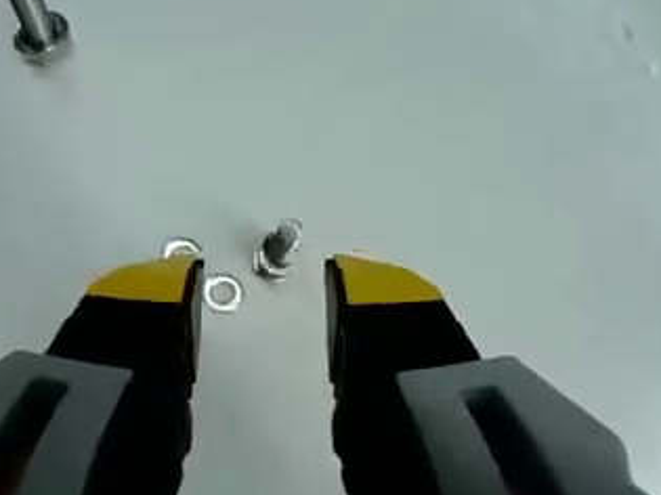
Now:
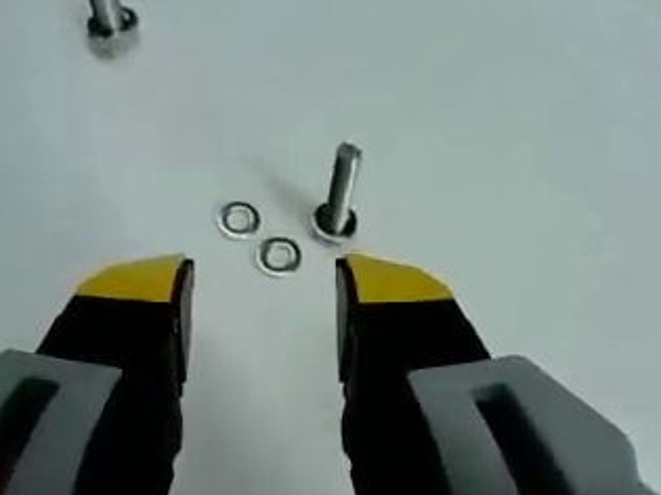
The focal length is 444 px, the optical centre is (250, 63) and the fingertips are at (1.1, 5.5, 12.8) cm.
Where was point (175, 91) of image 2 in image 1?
[111, 110]
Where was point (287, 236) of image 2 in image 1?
[230, 272]
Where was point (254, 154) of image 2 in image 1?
[196, 182]
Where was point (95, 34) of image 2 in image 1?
[25, 46]
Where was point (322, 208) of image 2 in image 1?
[269, 243]
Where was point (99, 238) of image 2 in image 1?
[52, 264]
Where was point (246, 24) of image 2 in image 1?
[184, 26]
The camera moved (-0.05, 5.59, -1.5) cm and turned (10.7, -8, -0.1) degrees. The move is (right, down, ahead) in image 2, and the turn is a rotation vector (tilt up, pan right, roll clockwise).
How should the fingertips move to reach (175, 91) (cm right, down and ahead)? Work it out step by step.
Match in image 1: (111, 110)
Lens distortion: small
Corrected for the turn = (111, 110) rotated by (-10.7, 8, 0.1) degrees = (173, 193)
Disparity in y = 193 - 91 = 102 px
Pixels from centre = 193 - 63 = 130 px
Depth = (focal length * move down - pixels from centre * move ahead) / disparity = (444 * 5.59 - 130 * (-1.5)) / 102 = (2481.96 - (-195)) / 102 = 2676.96 / 102 = 26.2 cm
Right of the camera = (x - centre x) * depth / focal length = (175 - 250) * 26.2 / 444 = -4.4 cm
Down from the camera = (y - centre y) * depth / focal length = (91 - 63) * 26.2 / 444 = 1.7 cm
From the fingertips = (right, down, depth) - fingertips = (-4.4, 1.7, 26.2) - (1.1, 5.5, 12.8) = (-5.5, -3.8, 13.4) cm
Would closing now pinch that exact spot? no
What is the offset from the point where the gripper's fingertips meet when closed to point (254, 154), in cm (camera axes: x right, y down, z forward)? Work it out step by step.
Match in image 1: (196, 182)
Lens distortion: small
Corrected for the turn = (196, 182) rotated by (-10.7, 8, 0.1) degrees = (257, 275)
Disparity in y = 275 - 154 = 121 px
Pixels from centre = 275 - 63 = 212 px
Depth = (focal length * move down - pixels from centre * move ahead) / disparity = (444 * 5.59 - 212 * (-1.5)) / 121 = (2481.96 - (-318)) / 121 = 2799.96 / 121 = 23.1 cm
Right of the camera = (x - centre x) * depth / focal length = (254 - 250) * 23.1 / 444 = 0.2 cm
Down from the camera = (y - centre y) * depth / focal length = (154 - 63) * 23.1 / 444 = 4.7 cm
From the fingertips = (right, down, depth) - fingertips = (0.2, 4.7, 23.1) - (1.1, 5.5, 12.8) = (-0.9, -0.8, 10.3) cm
Would closing now pinch that exact spot? no
